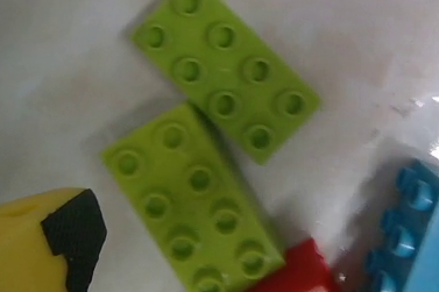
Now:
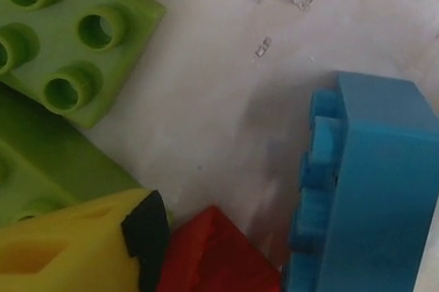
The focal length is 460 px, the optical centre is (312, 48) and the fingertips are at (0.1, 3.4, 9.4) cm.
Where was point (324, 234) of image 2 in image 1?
[413, 254]
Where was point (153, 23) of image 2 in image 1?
[312, 107]
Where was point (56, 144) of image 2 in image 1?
[235, 171]
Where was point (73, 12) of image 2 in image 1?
[270, 89]
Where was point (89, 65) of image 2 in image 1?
[270, 123]
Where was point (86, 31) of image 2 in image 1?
[276, 102]
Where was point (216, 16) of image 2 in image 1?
[349, 109]
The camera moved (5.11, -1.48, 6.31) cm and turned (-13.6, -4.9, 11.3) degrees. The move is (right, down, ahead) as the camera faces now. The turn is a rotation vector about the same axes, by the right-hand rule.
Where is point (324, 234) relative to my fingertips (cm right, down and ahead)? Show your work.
In image 1: (413, 254)
Lens distortion: small
Corrected for the turn = (413, 254) rotated by (13.6, 4.9, -11.3) degrees = (473, 112)
Parallax in x = 473 - 324 = 149 px
Pixels from centre = 473 - 312 = 161 px
Depth = (focal length × move right - pixels from centre × move ahead) / parallax = (460 × 5.11 - 161 × 6.31) / 149 = (2350.6 - 1015.91) / 149 = 1334.69 / 149 = 9.0 cm
Right of the camera = (x - centre x) × depth / focal length = (324 - 312) × 9.0 / 460 = 0.2 cm
Down from the camera = (y - centre y) × depth / focal length = (234 - 48) × 9.0 / 460 = 3.6 cm
From the fingertips = (right, down, depth) - fingertips = (0.2, 3.6, 9.0) - (0.1, 3.4, 9.4) = (0.1, 0.2, -0.4) cm
If I closed now, would that point be between the fingertips? yes
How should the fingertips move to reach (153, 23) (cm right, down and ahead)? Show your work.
In image 1: (312, 107)
Lens distortion: small
Corrected for the turn = (312, 107) rotated by (13.6, 4.9, -11.3) degrees = (352, -7)
Parallax in x = 352 - 153 = 199 px
Pixels from centre = 352 - 312 = 40 px
Depth = (focal length × move right - pixels from centre × move ahead) / parallax = (460 × 5.11 - 40 × 6.31) / 199 = (2350.6 - 252.4) / 199 = 2098.2 / 199 = 10.5 cm
Right of the camera = (x - centre x) × depth / focal length = (153 - 312) × 10.5 / 460 = -3.6 cm
Down from the camera = (y - centre y) × depth / focal length = (23 - 48) × 10.5 / 460 = -0.6 cm
From the fingertips = (right, down, depth) - fingertips = (-3.6, -0.6, 10.5) - (0.1, 3.4, 9.4) = (-3.7, -4.0, 1.1) cm
If I closed now, would that point be between the fingertips? no
